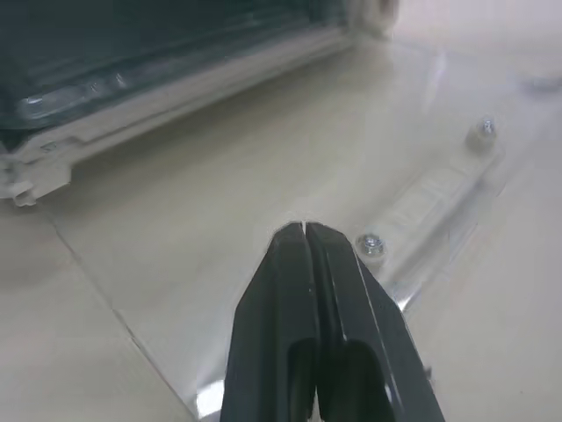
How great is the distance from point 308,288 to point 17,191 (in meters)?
0.140

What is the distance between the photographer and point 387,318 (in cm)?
6.3

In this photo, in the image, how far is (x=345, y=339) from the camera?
2.22 inches

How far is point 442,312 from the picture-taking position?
0.406ft

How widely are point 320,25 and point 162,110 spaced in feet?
0.456

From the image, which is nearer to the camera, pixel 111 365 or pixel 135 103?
pixel 111 365

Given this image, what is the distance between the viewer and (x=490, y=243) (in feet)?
0.474

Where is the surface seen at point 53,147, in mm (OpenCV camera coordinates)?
(-96, -27, 144)

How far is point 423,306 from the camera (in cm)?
12.5

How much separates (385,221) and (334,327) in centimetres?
9.7

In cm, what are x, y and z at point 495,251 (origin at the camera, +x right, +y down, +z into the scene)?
(8.9, 1.6, 14.2)

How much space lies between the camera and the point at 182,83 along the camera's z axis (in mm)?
173

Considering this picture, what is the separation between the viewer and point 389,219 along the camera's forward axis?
149 millimetres

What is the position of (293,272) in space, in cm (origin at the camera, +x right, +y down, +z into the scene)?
(0.3, 1.2, 6.9)

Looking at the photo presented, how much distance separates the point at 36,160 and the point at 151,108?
5.4 centimetres

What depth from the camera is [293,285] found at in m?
0.066

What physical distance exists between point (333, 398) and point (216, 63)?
175 millimetres

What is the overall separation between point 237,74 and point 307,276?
0.157 meters

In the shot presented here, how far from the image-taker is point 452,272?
0.441ft
